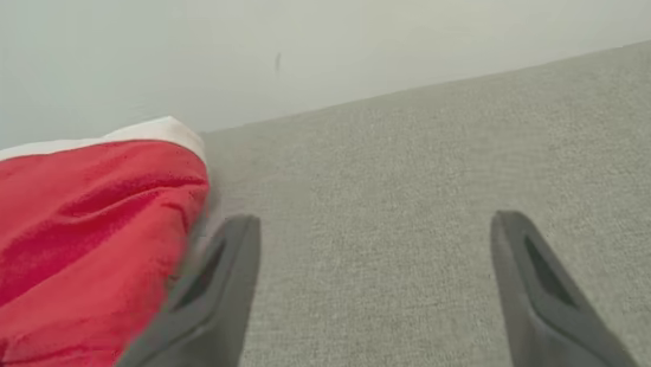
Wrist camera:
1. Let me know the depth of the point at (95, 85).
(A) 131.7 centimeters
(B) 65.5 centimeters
B
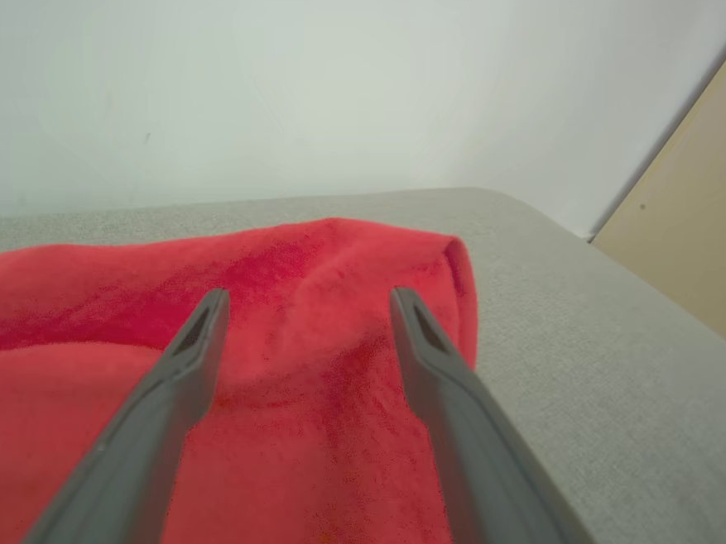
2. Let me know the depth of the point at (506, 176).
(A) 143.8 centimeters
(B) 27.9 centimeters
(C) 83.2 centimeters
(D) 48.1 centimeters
C
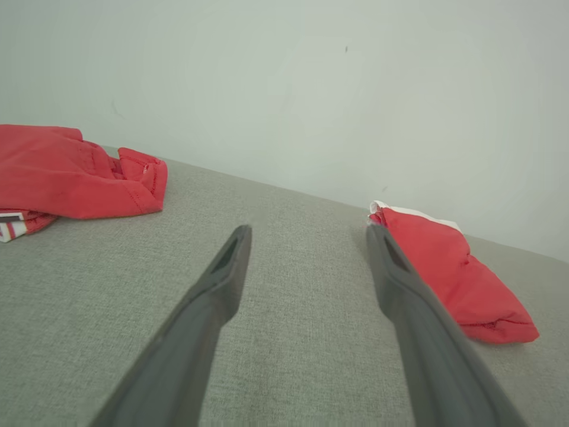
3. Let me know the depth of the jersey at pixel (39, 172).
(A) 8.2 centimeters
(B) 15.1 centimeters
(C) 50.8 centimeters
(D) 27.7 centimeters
D
